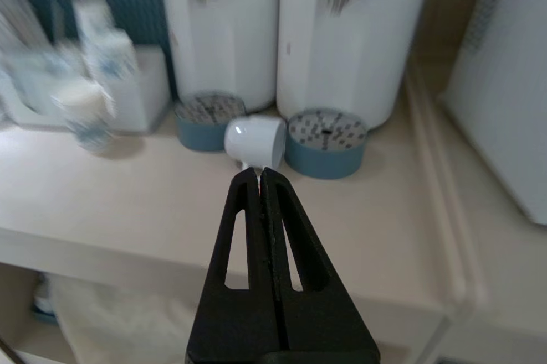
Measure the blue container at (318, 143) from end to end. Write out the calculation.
Actual size ≈ 10.9 cm
Edges: (286, 140), (365, 148)
Size in pixels = √((365 - 286)² + (148 - 140)²) = 79 px
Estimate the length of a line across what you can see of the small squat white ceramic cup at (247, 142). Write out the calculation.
Actual size ≈ 8.8 cm
Edges: (224, 142), (285, 142)
Size in pixels = 285 - 224 = 61 px
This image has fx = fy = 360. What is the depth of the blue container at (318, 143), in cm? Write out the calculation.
Distance = focal length · actual size / size in pixels = 360 · 10.9 / 79 = 49.7 cm
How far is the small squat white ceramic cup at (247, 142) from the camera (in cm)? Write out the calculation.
Distance = focal length · actual size / size in pixels = 360 · 8.8 / 61 = 51.9 cm
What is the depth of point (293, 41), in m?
0.54
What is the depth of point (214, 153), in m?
0.58
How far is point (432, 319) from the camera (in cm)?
37.5
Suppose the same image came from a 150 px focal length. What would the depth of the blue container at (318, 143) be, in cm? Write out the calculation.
Distance = focal length · actual size / size in pixels = 150 · 10.9 / 79 = 20.7 cm
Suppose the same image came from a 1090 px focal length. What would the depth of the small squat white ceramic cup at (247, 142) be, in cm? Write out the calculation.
Distance = focal length · actual size / size in pixels = 1090 · 8.8 / 61 = 157.2 cm
